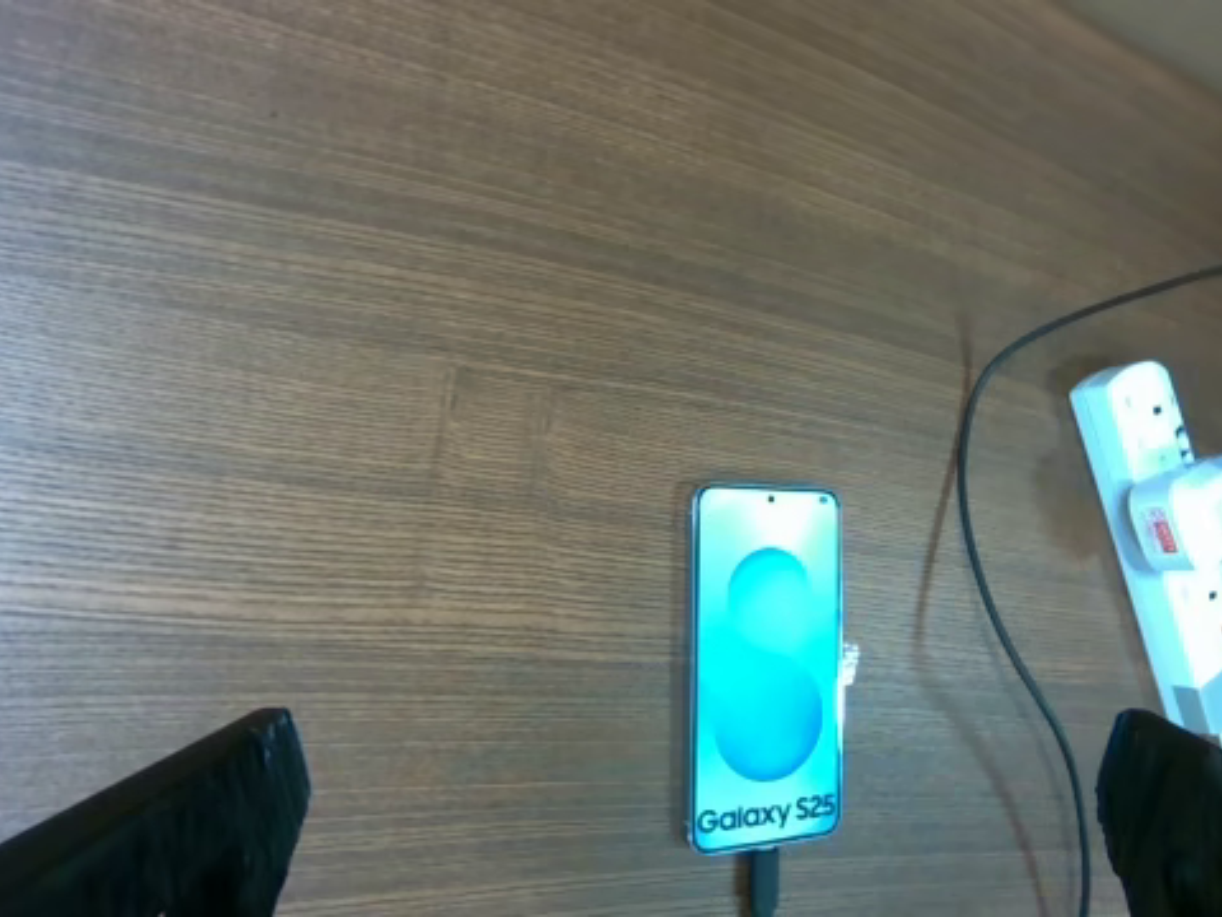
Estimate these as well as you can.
If the phone @ (765, 543) drifted to the right in the image, would it gain clearance from the socket @ (1126, 406)?

No

Starting from the centre of the picture, which direction leads toward the socket @ (1126, 406), left or right?

Right

